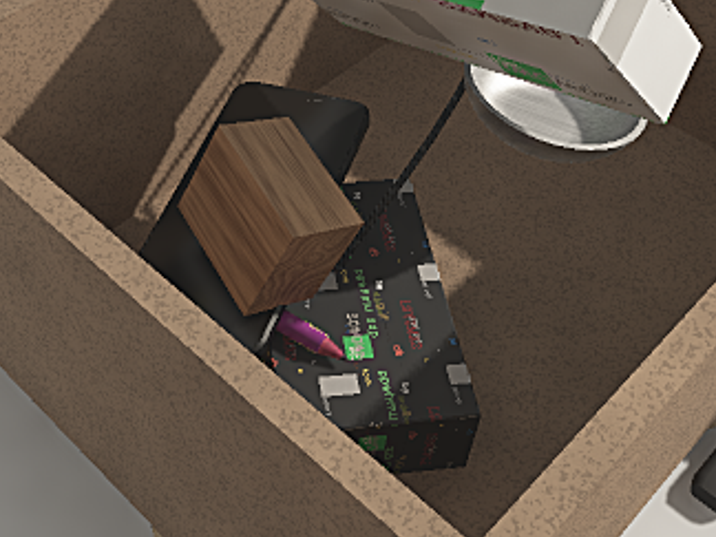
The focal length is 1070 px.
Operator: In this photo, does the block at <268, 213> lie less than 90 cm from the point the shot was taken from?
A. Yes
B. No
Robot: A. Yes
Operator: Which object lies further away from the lens, point <182, 93> or point <266, 429>?
A. point <182, 93>
B. point <266, 429>
Robot: A. point <182, 93>
Operator: How far back from the lens is point <412, 387>?
A. 21.8 cm
B. 47.4 cm
Robot: B. 47.4 cm
Operator: From where this photo was taken, how far away is point <135, 69>?
A. 50.9 cm
B. 27.9 cm
Robot: A. 50.9 cm
